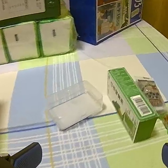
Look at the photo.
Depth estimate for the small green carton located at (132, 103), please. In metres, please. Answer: 0.251 m.
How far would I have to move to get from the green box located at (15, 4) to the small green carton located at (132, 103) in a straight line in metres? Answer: 0.327 m.
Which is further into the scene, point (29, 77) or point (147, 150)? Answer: Point (29, 77).
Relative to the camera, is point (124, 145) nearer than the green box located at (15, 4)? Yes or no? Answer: Yes.
